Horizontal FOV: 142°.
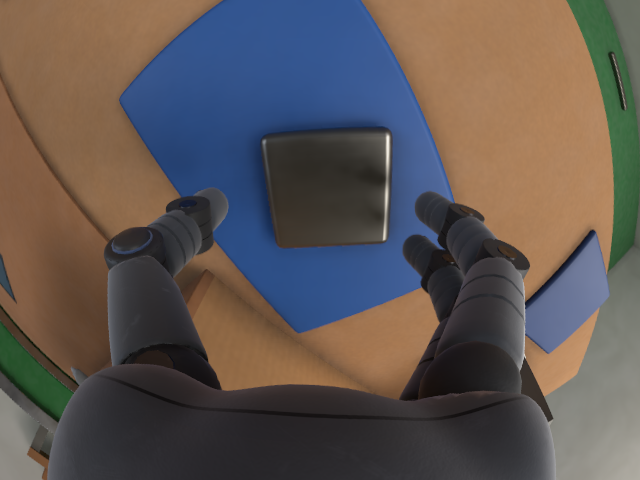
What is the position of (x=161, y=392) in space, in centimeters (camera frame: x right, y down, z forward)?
(-2.6, 2.5, 3.1)

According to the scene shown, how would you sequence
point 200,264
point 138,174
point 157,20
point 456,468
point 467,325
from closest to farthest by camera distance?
point 456,468 → point 467,325 → point 157,20 → point 138,174 → point 200,264

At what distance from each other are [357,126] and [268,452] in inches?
6.97

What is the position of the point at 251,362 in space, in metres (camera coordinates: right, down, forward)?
(-0.065, 0.117, 0.221)

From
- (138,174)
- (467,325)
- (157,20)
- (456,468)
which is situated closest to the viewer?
(456,468)

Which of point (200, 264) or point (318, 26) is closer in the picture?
point (318, 26)

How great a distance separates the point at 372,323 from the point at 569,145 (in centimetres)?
29.7

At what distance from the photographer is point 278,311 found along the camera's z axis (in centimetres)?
25.4

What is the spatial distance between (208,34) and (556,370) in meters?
0.90

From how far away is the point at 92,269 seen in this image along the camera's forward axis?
0.810ft

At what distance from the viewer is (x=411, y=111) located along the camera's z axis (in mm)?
155

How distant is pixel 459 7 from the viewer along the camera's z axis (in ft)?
0.39

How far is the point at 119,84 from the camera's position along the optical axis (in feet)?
0.49

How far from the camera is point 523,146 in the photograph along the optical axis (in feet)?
0.56

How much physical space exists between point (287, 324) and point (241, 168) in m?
0.18

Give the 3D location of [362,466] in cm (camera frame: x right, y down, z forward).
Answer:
(0.5, 2.4, 2.0)

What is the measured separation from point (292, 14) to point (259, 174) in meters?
0.12

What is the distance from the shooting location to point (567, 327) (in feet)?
0.96

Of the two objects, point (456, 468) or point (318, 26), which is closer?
point (456, 468)

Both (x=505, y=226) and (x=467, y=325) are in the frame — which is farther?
(x=505, y=226)

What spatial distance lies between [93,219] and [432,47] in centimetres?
37.4

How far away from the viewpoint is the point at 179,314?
2.54 inches

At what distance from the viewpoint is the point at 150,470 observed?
18 millimetres
